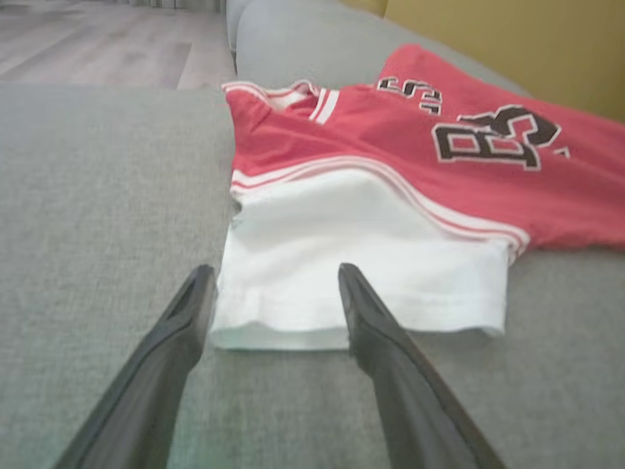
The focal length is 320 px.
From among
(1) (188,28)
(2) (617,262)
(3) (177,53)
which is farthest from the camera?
(1) (188,28)

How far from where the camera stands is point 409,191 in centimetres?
17.4

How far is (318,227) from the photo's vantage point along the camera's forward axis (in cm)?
15.6

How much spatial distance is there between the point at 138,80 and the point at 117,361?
154.8 cm

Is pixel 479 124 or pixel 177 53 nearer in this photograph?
pixel 479 124

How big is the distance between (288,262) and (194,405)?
66 mm

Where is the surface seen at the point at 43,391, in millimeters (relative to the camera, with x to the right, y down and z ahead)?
(-82, 48, 84)

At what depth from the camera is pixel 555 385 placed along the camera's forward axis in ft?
0.416

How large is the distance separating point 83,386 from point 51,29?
255.3cm

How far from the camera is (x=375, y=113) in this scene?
0.221 meters

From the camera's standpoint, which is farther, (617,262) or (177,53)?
(177,53)

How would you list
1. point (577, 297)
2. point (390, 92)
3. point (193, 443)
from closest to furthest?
point (193, 443) < point (577, 297) < point (390, 92)

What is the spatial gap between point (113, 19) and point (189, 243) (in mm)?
2855

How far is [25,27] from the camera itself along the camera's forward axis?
168.9 cm

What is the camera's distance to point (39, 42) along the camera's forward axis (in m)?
1.525

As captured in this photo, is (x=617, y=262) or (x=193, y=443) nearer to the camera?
(x=193, y=443)

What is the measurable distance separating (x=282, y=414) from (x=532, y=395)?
94mm

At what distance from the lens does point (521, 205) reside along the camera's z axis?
8.04 inches

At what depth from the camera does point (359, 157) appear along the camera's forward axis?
16.9 cm

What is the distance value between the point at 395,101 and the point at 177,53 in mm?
1879

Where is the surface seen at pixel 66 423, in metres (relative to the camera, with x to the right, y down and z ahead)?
(-0.071, 0.055, 0.080)

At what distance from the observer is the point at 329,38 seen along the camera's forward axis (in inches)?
26.11

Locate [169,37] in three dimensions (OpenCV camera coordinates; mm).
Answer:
(-890, -1238, 1930)
